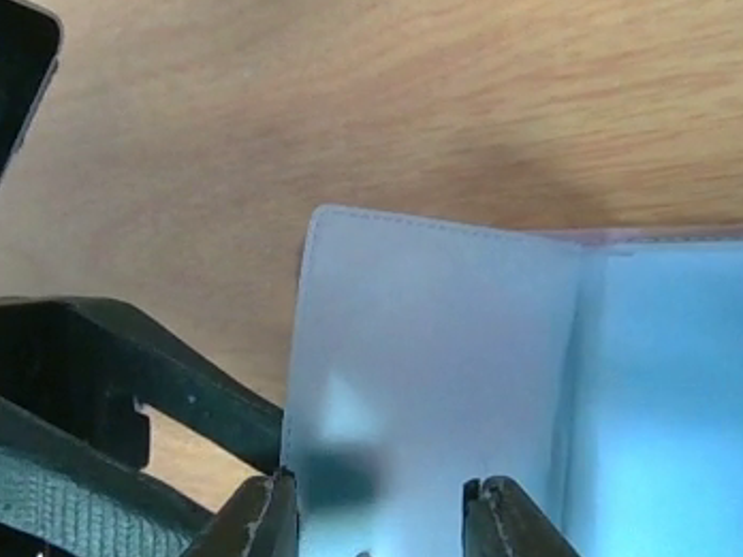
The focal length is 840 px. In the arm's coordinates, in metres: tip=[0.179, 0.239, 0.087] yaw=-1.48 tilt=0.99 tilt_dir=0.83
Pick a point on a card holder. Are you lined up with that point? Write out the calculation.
Card holder: at (438, 329)
Spot straight below the gripper: (665, 488)
Gap right in the picture: about -0.019 m
Gap up in the picture: about 0.026 m
Picture right, in the arm's axes = (cos(yaw), sin(yaw)) = (cos(-1.48), sin(-1.48)) = (0.091, -0.996)
Picture up, in the arm's axes = (-sin(yaw), cos(yaw)) = (0.996, 0.091)
Move = gap right * picture right + gap up * picture up = -0.019 * (0.091, -0.996) + 0.026 * (0.996, 0.091) = (0.024, 0.021) m
New position = tip + move = (0.179, 0.239) + (0.024, 0.021) = (0.203, 0.260) m
Length of the move = sqrt(0.024^2 + 0.021^2) = 0.032 m
Lined up (within 0.02 m)? 0.032 >= 0.02, so no
